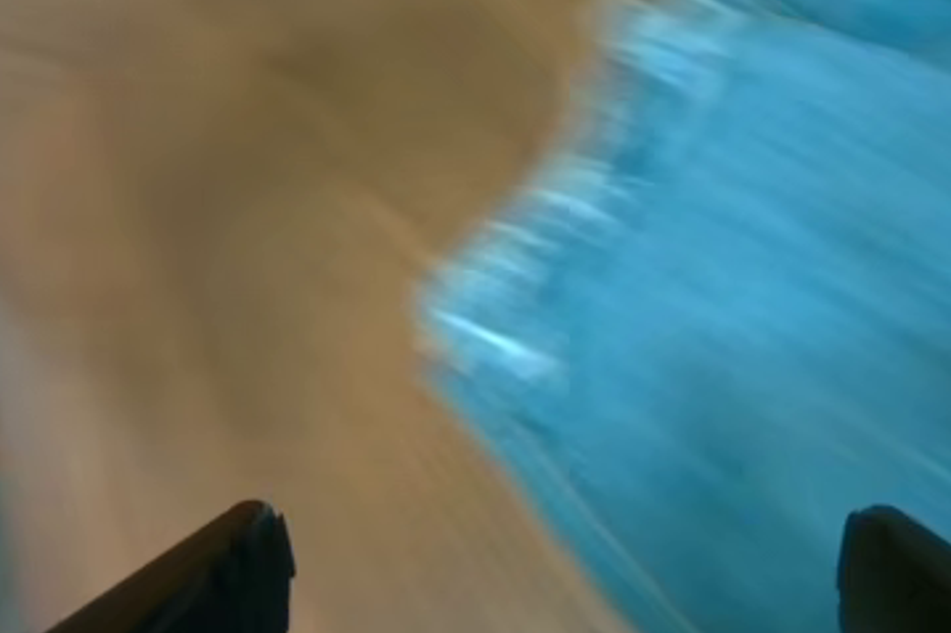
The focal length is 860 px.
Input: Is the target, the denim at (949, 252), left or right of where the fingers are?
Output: Right, no doubt.
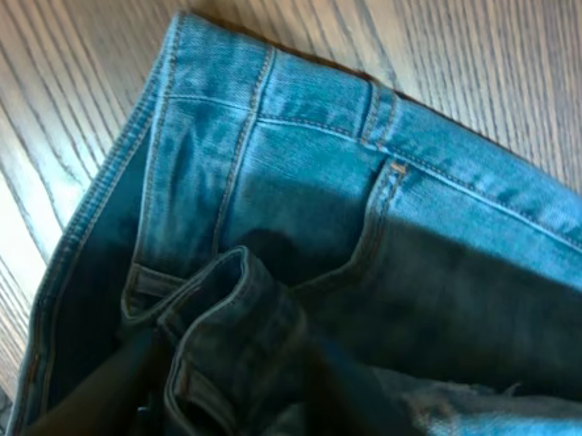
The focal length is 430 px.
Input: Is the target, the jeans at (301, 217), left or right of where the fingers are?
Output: Right, no doubt.
